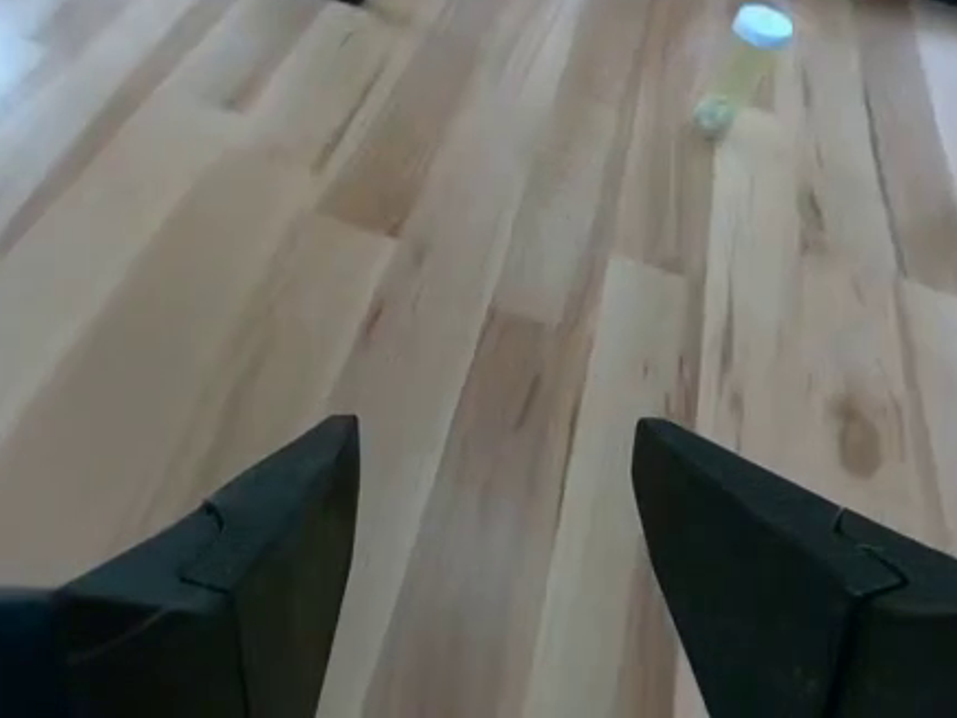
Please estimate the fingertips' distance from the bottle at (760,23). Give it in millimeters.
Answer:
300
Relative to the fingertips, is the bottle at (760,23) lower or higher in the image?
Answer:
higher
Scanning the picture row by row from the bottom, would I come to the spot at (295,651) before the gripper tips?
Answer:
yes
